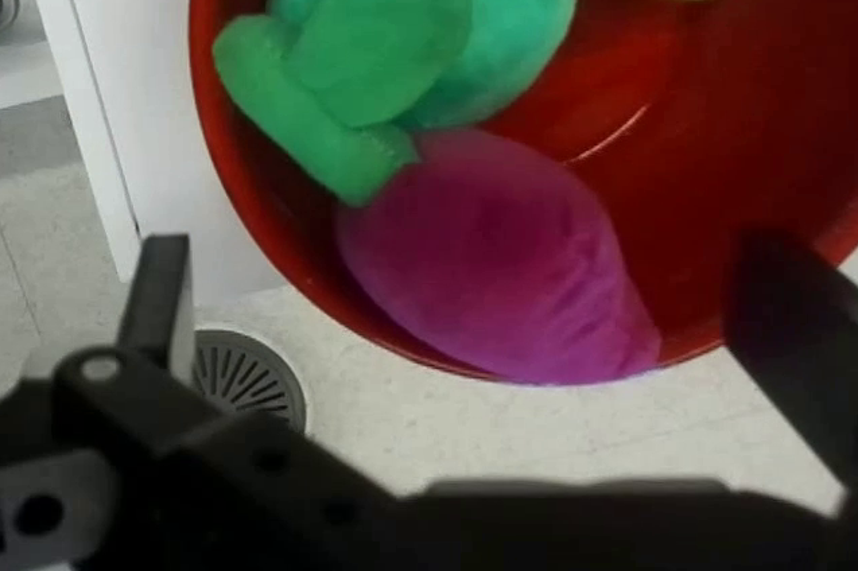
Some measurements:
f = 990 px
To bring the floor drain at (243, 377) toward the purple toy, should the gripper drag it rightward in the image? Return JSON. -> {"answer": "yes"}
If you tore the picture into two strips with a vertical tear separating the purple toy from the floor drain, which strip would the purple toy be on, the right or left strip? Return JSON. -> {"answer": "right"}
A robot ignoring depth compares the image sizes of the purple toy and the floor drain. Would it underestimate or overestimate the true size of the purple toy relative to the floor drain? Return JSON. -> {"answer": "overestimate"}
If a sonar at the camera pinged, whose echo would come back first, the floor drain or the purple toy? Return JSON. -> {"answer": "the purple toy"}
